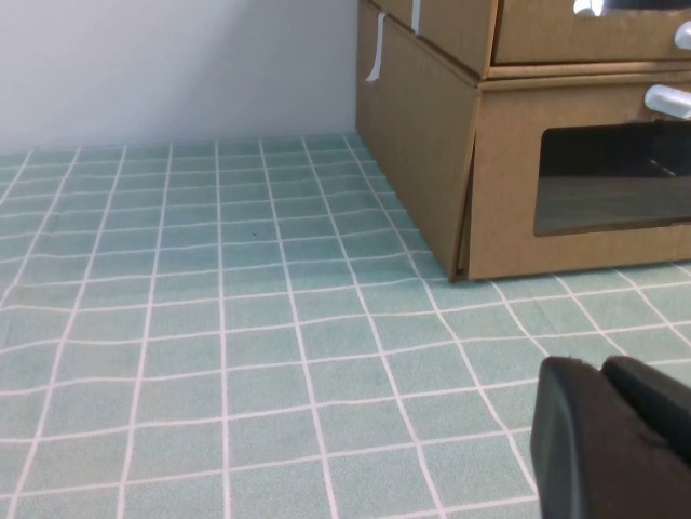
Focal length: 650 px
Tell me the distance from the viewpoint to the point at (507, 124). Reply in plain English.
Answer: Measured from the camera, the point at (507, 124) is 37.7 cm away.
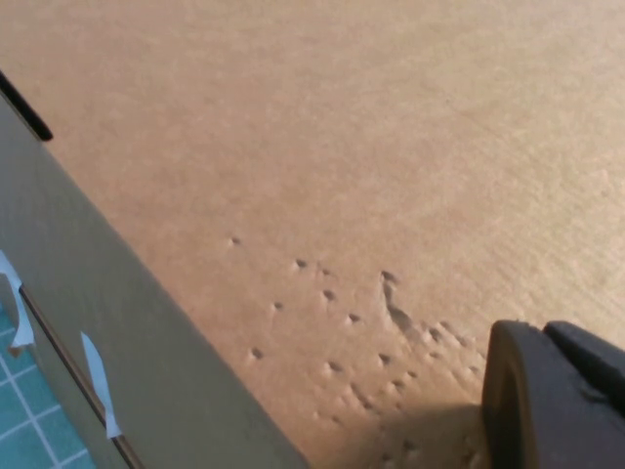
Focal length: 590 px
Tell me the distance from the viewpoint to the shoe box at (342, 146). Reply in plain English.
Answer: Measured from the camera, the shoe box at (342, 146) is 16.8 cm away.
